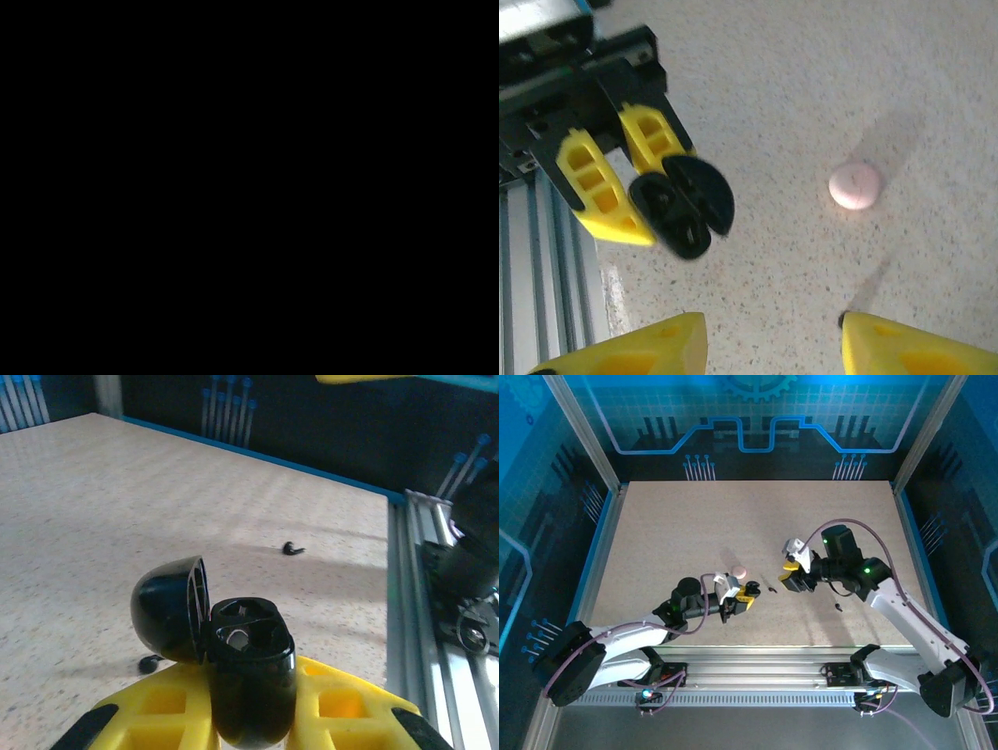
The along-axis distance from the fingertips to the case at (683, 210) works out to 8.4 cm.
To line up with the case at (683, 210), the gripper must shift left.
